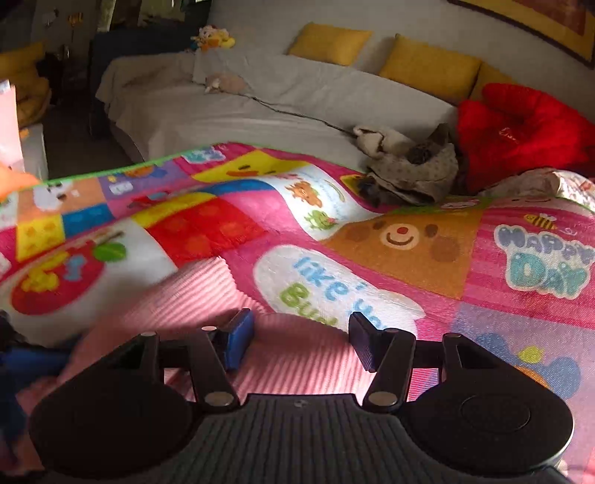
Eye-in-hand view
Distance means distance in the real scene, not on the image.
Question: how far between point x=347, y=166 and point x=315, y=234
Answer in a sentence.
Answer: The real-world distance between point x=347, y=166 and point x=315, y=234 is approximately 37.4 centimetres.

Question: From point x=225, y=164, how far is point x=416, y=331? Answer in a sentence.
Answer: The straight-line distance between point x=225, y=164 and point x=416, y=331 is 54.4 centimetres.

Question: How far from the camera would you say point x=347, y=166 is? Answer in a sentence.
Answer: Measured from the camera, point x=347, y=166 is 67.8 centimetres away.

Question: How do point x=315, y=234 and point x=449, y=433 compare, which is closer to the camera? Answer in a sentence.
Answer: Looking at point x=315, y=234 and point x=449, y=433, the camera sits closer to point x=449, y=433.

